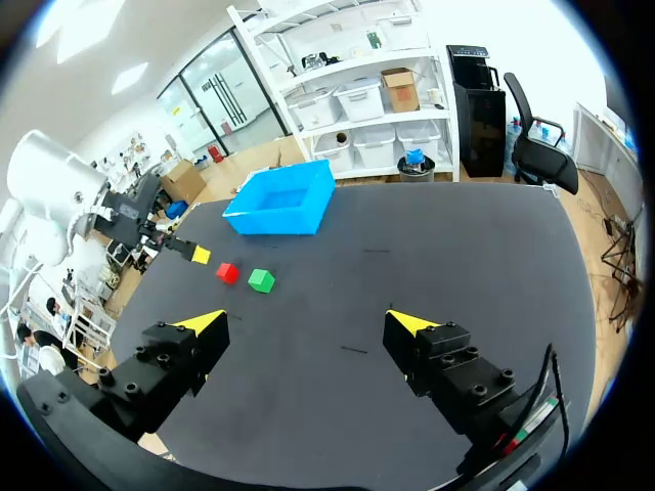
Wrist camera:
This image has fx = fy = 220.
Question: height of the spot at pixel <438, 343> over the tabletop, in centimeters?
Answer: Roughly 19.2 cm.

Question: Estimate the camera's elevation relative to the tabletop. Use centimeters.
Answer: Roughly 27.4 cm.

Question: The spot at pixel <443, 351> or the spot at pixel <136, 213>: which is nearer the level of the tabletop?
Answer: The spot at pixel <443, 351>.

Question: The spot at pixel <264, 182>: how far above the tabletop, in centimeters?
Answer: Roughly 4.2 cm.

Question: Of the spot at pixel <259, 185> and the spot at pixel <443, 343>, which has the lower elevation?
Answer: The spot at pixel <259, 185>.

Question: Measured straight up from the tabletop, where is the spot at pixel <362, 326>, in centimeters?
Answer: Roughly 0.0 cm.

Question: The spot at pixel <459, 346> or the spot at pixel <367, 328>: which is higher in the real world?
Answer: The spot at pixel <459, 346>.

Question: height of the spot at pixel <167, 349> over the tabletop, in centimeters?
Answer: Roughly 22.9 cm.

